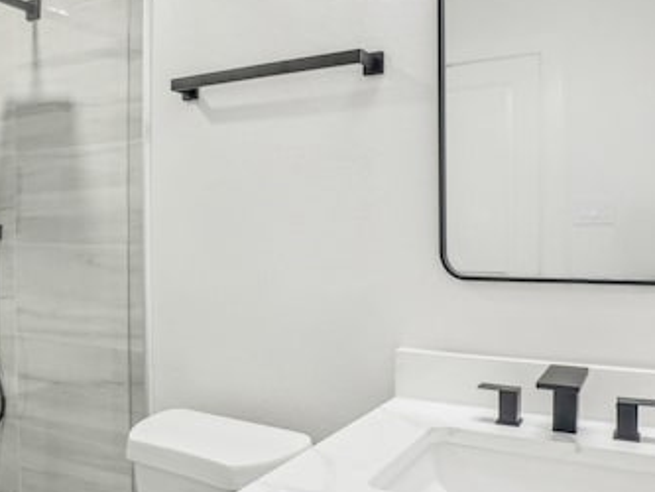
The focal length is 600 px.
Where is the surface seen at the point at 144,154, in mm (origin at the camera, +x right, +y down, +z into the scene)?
(-510, -259, 1749)

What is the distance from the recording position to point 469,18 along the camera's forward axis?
125 centimetres

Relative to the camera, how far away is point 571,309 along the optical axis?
45.4 inches

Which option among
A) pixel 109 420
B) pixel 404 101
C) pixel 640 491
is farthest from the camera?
pixel 109 420

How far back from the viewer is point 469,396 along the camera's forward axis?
4.02 feet

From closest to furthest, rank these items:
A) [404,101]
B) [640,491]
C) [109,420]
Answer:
[640,491] → [404,101] → [109,420]

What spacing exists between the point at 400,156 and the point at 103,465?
1.26m

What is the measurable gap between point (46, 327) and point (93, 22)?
3.01 ft

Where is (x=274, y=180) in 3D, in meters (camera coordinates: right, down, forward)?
(-0.13, -0.17, 1.52)

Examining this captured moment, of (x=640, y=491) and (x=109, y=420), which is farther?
(x=109, y=420)

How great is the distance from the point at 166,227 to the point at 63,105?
1.65 ft

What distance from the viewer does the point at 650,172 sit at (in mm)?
1077

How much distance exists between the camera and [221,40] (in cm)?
161

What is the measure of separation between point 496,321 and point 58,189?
1347 millimetres

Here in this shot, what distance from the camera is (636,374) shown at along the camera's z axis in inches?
42.0

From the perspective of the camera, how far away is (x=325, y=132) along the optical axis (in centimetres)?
144

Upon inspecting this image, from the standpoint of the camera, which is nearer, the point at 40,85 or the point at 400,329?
the point at 400,329

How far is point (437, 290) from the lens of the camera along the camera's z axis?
1296 millimetres

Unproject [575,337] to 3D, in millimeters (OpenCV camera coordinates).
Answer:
(500, 184, 1150)

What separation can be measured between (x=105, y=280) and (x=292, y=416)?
708 mm

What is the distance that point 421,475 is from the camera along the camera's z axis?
106cm

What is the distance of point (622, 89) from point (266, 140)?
840mm

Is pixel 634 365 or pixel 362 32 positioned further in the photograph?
pixel 362 32
